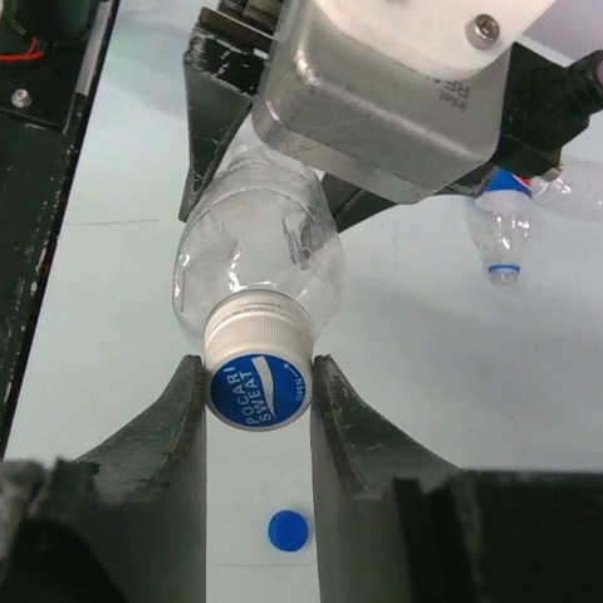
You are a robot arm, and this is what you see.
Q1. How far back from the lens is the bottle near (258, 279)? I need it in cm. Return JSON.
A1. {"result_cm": 16.2}

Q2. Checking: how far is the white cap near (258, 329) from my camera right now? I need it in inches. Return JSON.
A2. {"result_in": 5.3}

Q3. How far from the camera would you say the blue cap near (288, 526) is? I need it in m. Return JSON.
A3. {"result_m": 0.421}

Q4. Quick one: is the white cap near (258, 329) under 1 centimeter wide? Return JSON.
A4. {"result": false}

